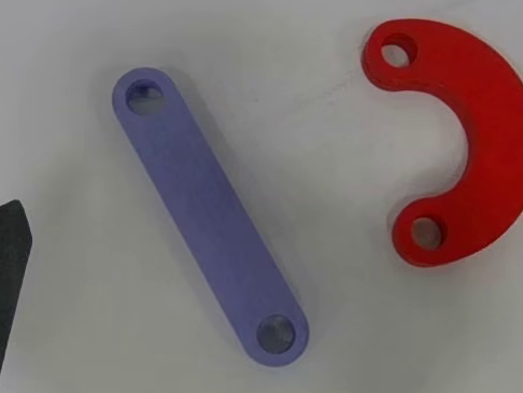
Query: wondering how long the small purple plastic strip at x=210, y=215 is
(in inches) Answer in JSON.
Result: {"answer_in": 3.5}
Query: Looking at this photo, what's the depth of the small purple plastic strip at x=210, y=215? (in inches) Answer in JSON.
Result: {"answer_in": 7.2}
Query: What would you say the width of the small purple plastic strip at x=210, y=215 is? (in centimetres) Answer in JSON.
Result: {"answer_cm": 1.8}
